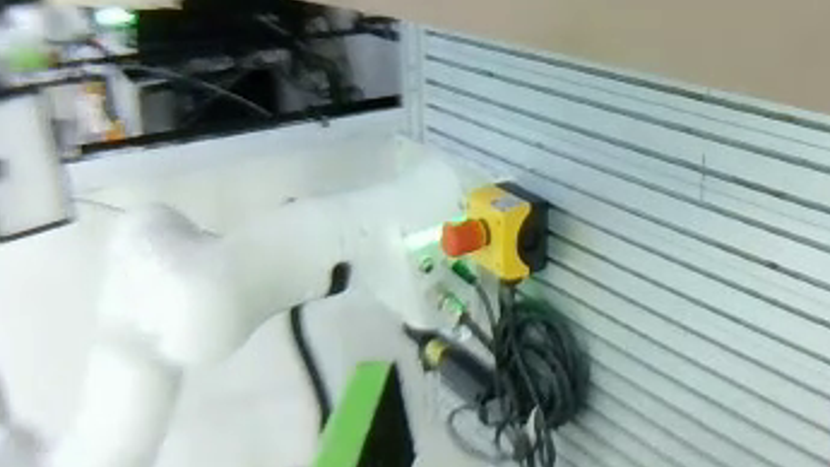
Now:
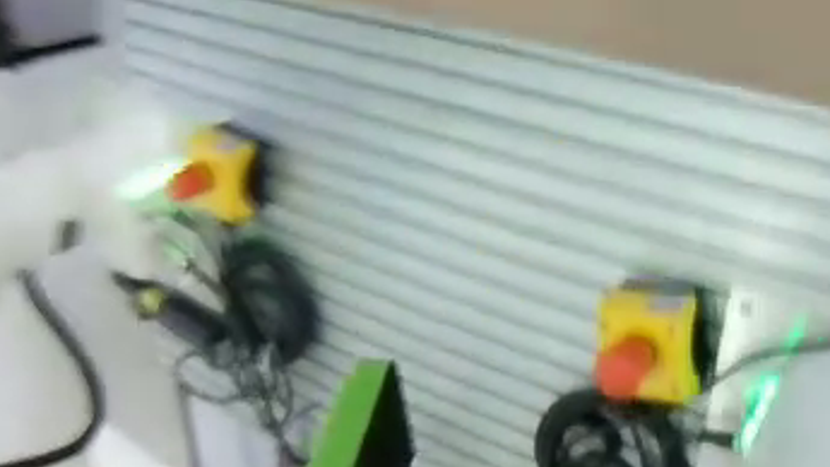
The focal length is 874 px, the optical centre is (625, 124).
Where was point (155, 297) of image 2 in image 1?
[436, 349]
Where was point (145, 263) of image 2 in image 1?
[425, 314]
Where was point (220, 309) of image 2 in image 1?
[494, 366]
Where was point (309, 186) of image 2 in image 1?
[589, 250]
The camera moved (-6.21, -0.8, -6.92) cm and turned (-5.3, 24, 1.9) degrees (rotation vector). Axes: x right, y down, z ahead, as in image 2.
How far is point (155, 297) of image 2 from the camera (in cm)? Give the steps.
In image 1: (436, 349)
Lens distortion: too large to triangulate
Depth ≈ 99.6 cm
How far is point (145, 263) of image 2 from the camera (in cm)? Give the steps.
In image 1: (425, 314)
Lens distortion: too large to triangulate
Depth ≈ 89.7 cm
